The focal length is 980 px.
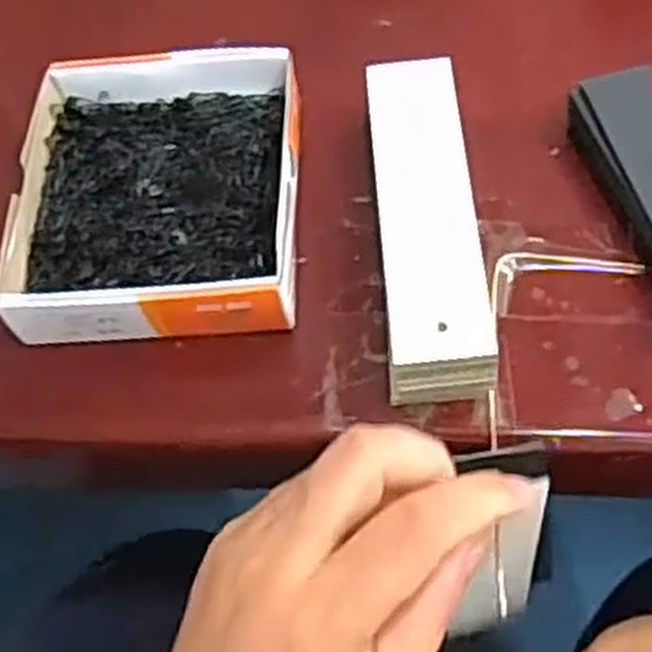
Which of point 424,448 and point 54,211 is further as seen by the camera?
point 54,211

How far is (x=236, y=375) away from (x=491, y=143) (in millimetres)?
133

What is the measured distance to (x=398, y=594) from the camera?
0.27 meters

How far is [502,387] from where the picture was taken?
1.084 feet

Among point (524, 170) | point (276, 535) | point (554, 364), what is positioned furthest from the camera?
point (524, 170)

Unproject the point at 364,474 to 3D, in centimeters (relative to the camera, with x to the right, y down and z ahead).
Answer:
(1.1, 4.1, 28.5)

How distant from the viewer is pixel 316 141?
0.39 metres

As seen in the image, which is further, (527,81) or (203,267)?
(527,81)

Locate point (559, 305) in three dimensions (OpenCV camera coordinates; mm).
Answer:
(82, -8, 344)

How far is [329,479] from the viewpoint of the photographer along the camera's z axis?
284mm

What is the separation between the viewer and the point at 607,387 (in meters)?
0.33

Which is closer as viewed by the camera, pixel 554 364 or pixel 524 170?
pixel 554 364

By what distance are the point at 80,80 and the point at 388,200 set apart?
14.0 centimetres

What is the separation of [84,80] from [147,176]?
51 mm

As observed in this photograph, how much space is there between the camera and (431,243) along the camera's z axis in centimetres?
32.7

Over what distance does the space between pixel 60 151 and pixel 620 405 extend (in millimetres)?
227

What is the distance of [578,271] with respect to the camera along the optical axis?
0.35m

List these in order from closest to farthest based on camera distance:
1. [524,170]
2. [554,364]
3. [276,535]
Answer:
[276,535], [554,364], [524,170]

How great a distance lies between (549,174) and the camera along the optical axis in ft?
1.21

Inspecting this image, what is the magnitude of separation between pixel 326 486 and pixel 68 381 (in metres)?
0.12

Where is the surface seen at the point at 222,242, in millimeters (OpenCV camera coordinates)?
(-38, -31, 360)

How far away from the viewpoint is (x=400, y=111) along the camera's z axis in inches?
13.98

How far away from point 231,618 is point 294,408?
7.8 centimetres
